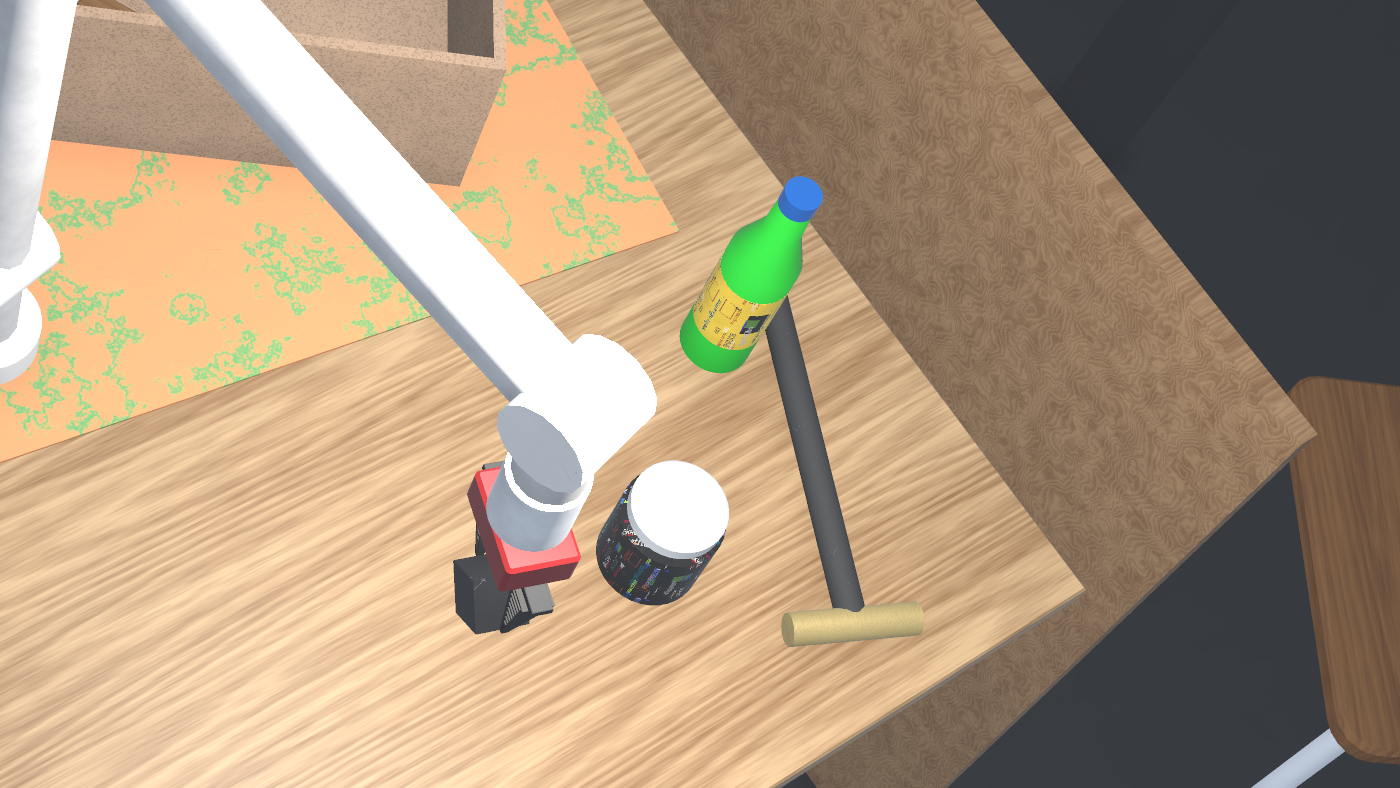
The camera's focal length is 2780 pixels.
* **viewer distance to the jar at pixel column 662, row 533:** 2.06 meters
* **point-to-point distance the bottle at pixel column 750, row 282–the point at column 154, row 147:** 0.49 meters
* **viewer distance to the point at column 338, row 46:** 2.09 meters
* **estimated 3D distance, the jar at pixel column 662, row 533 to the hammer at pixel column 826, row 516:** 0.19 meters
* **the bottle at pixel column 750, row 282 distance from viewpoint:** 2.14 meters
